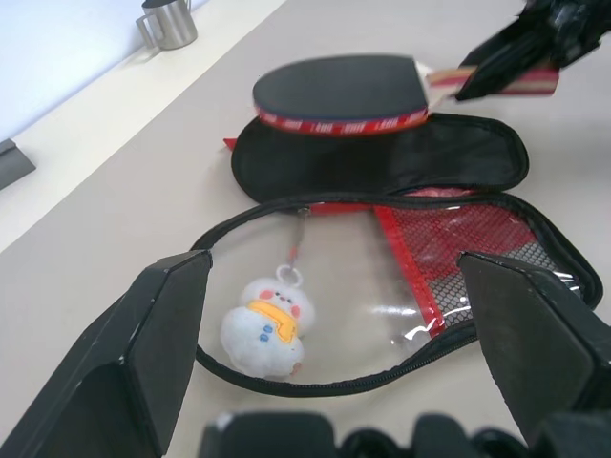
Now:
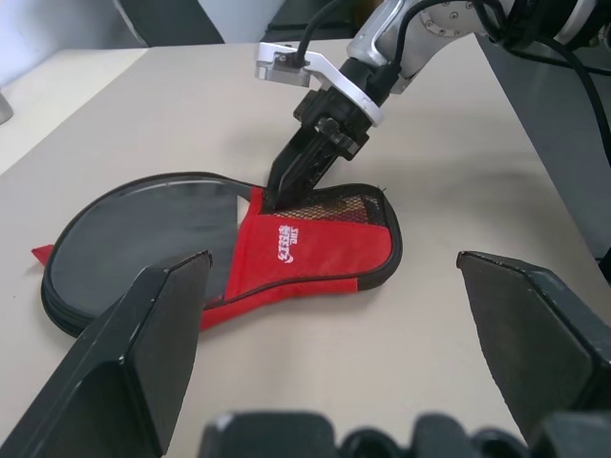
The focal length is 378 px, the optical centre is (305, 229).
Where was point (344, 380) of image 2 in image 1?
hidden
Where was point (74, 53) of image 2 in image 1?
out of view
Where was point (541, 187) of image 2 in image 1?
out of view
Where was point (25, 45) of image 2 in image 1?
out of view
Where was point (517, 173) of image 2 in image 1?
out of view
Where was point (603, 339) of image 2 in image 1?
on the gripper
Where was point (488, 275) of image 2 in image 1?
on the gripper
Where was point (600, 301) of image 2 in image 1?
out of view
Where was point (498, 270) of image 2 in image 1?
on the gripper
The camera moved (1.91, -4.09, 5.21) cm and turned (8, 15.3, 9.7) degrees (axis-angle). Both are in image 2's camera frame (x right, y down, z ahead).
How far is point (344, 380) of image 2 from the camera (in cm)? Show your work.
Same point in image 1: hidden, so can't triangulate
Estimated depth ≈ 21.9 cm
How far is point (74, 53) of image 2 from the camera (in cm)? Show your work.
Same point in image 1: out of view, so can't triangulate
Estimated depth ≈ 75.0 cm
